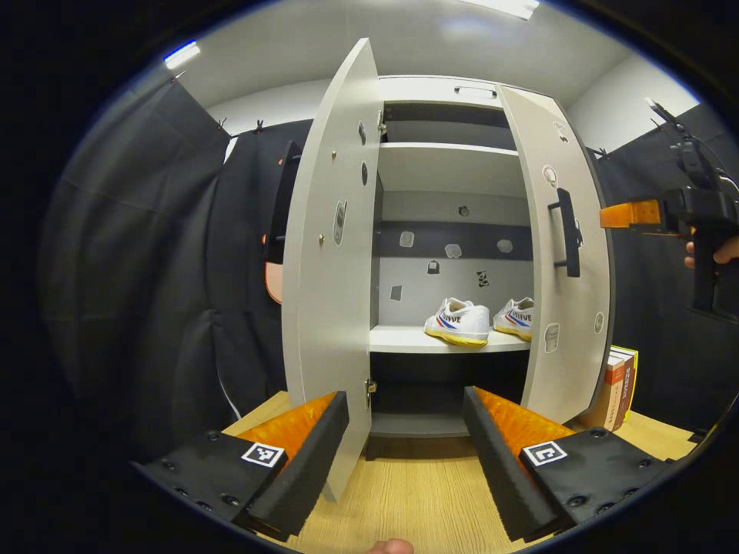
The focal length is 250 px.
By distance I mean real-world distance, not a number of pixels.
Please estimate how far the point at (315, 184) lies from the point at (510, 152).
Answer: ~51.1 centimeters
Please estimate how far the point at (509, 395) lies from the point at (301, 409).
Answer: ~62.5 centimeters
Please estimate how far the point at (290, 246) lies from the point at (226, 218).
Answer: ~107.7 centimeters
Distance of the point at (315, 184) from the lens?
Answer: ~19.5 centimeters
